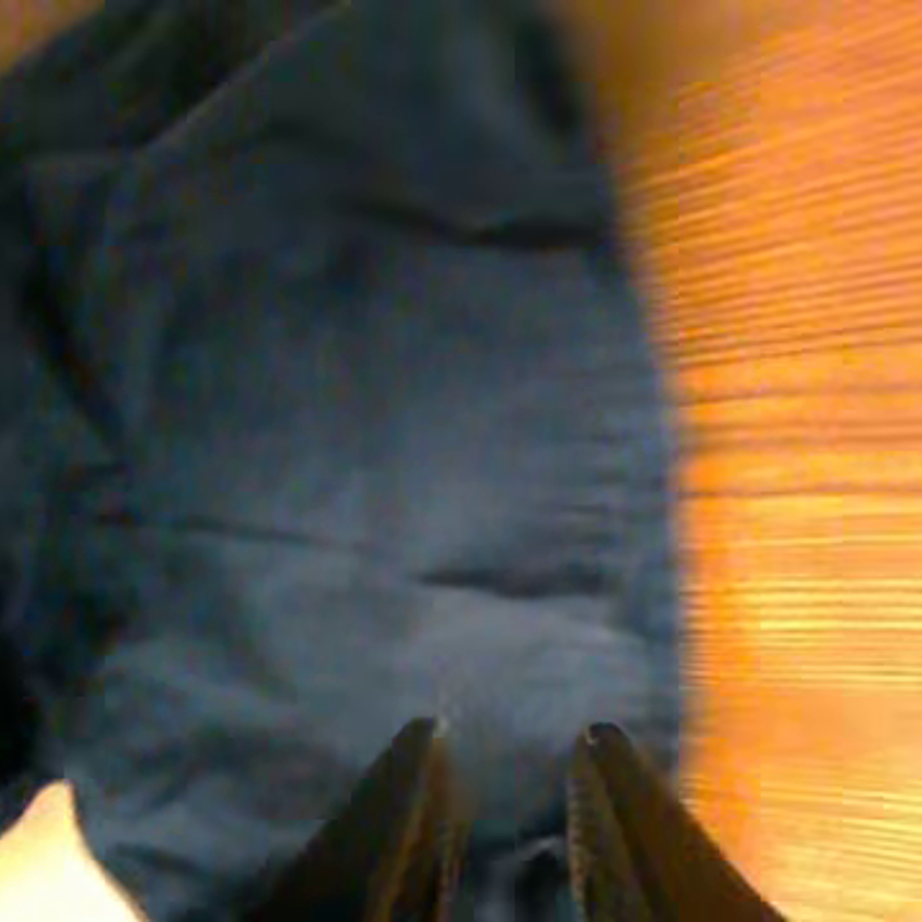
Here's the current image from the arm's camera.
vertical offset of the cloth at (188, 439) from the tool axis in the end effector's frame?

Shift 2.5 centimetres down.

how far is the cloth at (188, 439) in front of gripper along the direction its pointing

Looks like 15.1 centimetres.

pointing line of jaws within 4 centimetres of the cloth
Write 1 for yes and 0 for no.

0

